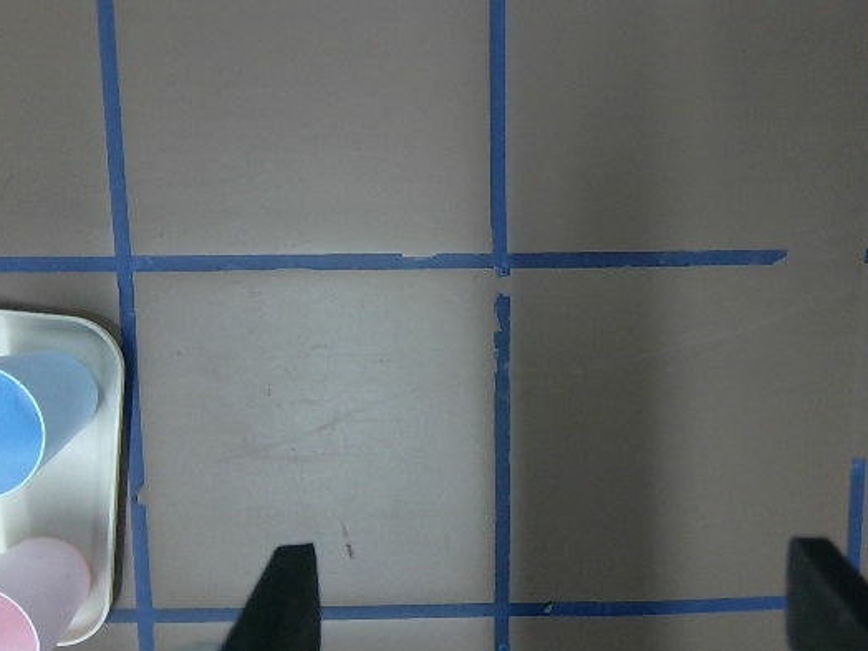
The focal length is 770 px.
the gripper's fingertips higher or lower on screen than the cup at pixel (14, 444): lower
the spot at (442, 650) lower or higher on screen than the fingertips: lower
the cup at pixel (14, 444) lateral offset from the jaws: 304 mm left
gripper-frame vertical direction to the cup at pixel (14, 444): down
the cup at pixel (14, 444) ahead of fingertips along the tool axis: 303 mm
